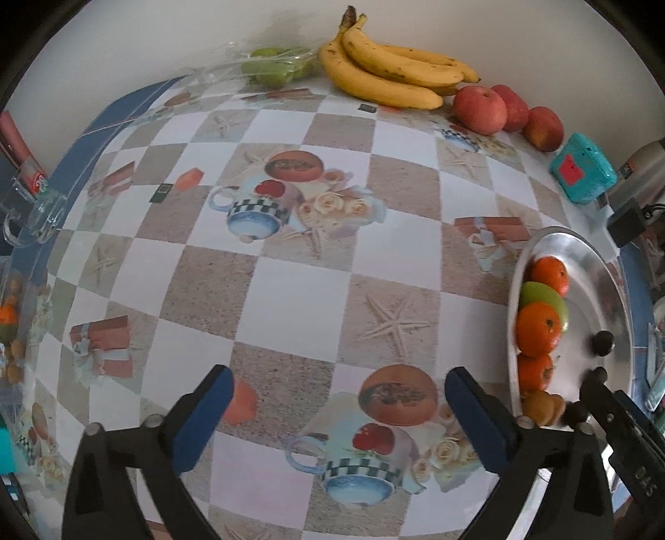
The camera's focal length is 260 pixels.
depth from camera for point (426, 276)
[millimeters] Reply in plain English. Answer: In this image, the depth of point (426, 276) is roughly 179 mm.
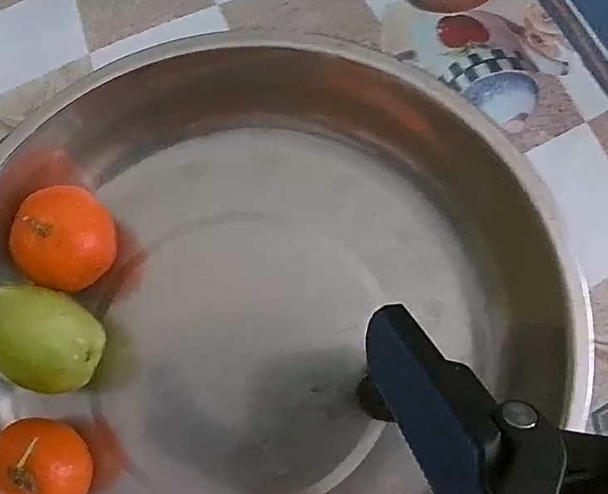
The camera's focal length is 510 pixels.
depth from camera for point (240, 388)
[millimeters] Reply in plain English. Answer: In this image, the depth of point (240, 388) is roughly 177 mm.
